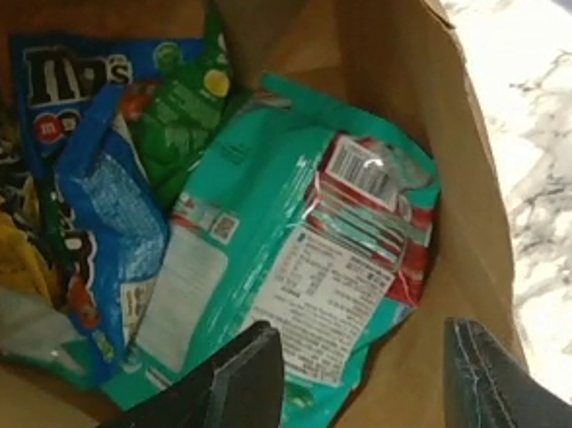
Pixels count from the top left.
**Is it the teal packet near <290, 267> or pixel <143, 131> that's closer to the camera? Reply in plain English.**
Between the teal packet near <290, 267> and pixel <143, 131>, the one closer to the camera is the teal packet near <290, 267>.

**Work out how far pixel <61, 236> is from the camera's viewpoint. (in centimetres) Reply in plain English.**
The depth of pixel <61, 236> is 35.7 cm.

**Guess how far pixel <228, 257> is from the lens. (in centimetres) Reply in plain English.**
The distance between the lens and pixel <228, 257> is 32.9 cm.

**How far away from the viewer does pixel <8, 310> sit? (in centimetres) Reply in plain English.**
The estimated depth of pixel <8, 310> from the camera is 33.8 cm.

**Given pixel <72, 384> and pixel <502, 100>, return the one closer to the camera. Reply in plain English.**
Comparing pixel <72, 384> and pixel <502, 100>, the smaller distance from the camera belongs to pixel <72, 384>.

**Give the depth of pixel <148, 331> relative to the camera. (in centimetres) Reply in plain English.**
Looking through the camera, pixel <148, 331> is about 33.3 cm away.

